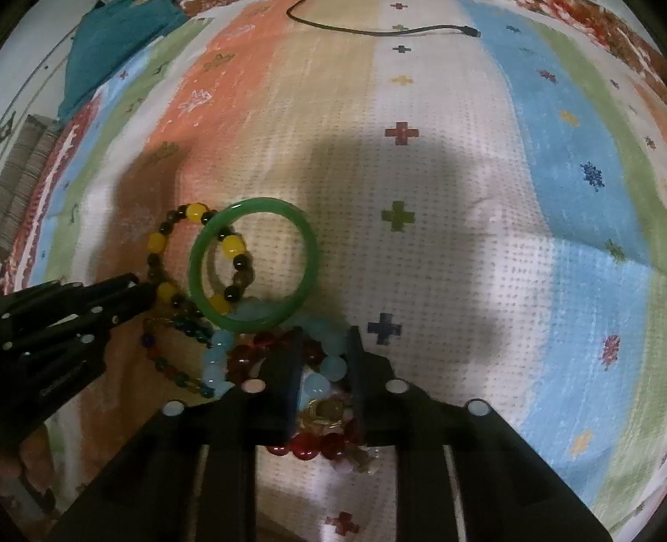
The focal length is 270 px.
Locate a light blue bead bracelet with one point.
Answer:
(338, 367)

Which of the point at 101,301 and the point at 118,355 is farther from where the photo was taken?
the point at 118,355

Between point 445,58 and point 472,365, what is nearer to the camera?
point 472,365

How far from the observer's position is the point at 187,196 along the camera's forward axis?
6.26 inches

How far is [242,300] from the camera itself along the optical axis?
13.6 centimetres

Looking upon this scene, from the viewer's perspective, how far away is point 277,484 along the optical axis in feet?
0.35

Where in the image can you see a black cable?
[375,34]

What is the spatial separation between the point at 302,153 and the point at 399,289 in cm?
9.8

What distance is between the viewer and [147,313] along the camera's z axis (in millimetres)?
142

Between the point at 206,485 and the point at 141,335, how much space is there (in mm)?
139

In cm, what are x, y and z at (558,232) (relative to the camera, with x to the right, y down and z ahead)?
(12.3, -2.2, 10.6)

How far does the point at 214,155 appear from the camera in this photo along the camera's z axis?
16.4 centimetres

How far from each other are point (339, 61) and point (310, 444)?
0.841ft

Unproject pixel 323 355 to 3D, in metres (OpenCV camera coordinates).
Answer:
(-0.004, 0.038, 0.115)

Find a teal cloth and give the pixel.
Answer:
[113, 46]

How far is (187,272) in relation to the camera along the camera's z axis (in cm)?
14.6

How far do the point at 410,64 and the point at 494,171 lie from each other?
114mm

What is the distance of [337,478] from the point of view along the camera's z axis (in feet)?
0.34

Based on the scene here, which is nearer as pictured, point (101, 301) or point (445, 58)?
point (101, 301)

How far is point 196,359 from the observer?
13.3 centimetres
